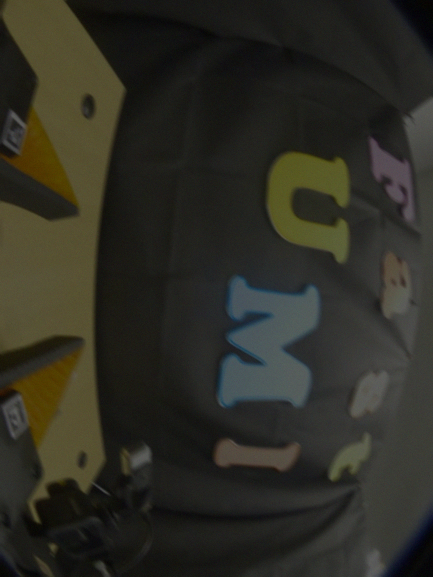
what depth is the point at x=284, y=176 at Around 76.3 cm.
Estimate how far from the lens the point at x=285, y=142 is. Around 74.2 cm.
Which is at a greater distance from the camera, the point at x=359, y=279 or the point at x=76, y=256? The point at x=359, y=279.
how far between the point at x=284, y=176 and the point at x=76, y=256 Around 74.9 cm.
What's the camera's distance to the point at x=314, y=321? Around 80.8 cm.
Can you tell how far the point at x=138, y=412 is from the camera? Around 77.3 cm.
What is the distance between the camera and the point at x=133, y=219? Around 73.0 cm.
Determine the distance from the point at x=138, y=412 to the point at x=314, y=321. Around 76.0 cm.
